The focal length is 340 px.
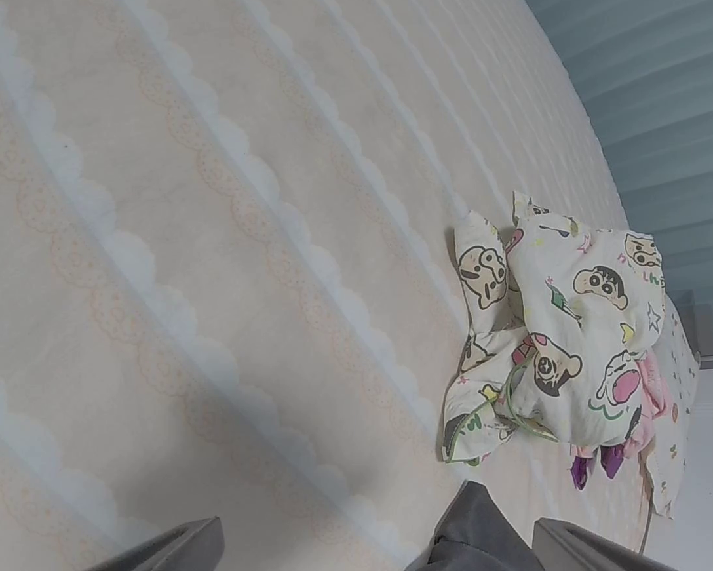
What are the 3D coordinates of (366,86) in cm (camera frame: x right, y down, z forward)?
(0.6, -14.9, 24.3)

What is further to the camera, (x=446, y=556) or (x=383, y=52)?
(x=383, y=52)

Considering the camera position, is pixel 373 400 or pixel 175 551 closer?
pixel 175 551

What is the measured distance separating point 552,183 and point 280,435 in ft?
1.620

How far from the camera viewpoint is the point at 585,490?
359 mm

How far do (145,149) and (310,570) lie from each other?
0.217 m

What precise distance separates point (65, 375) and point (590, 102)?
5.161ft

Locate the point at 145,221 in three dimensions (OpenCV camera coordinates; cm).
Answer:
(-8.9, -3.0, 13.5)

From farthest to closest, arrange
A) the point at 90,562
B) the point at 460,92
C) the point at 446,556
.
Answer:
the point at 460,92 → the point at 446,556 → the point at 90,562

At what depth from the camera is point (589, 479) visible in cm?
37.2

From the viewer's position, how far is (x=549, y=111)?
55.7cm

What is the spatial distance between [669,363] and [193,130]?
1.084 metres

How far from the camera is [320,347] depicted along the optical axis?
0.560ft

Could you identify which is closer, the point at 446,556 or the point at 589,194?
the point at 446,556

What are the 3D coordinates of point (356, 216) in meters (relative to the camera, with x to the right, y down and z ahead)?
(0.000, -0.042, 0.207)

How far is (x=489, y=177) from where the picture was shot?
325 millimetres

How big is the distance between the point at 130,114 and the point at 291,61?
0.359 feet

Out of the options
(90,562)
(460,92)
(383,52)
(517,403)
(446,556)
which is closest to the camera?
(90,562)

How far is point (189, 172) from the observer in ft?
0.497

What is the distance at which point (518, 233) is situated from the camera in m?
0.266

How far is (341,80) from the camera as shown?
0.749 ft

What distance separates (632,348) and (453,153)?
0.226m

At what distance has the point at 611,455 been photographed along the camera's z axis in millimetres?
335
